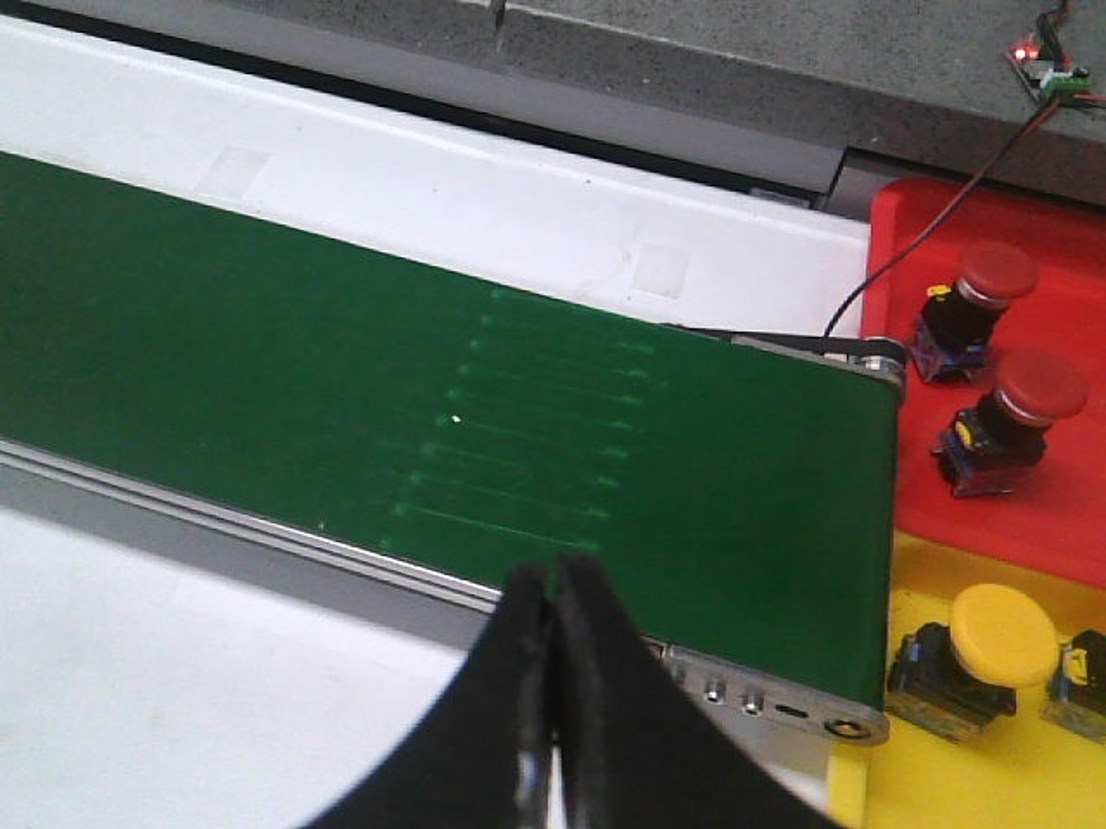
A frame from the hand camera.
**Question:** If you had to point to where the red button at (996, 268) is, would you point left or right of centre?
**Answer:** Right.

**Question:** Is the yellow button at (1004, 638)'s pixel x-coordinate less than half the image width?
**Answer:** No.

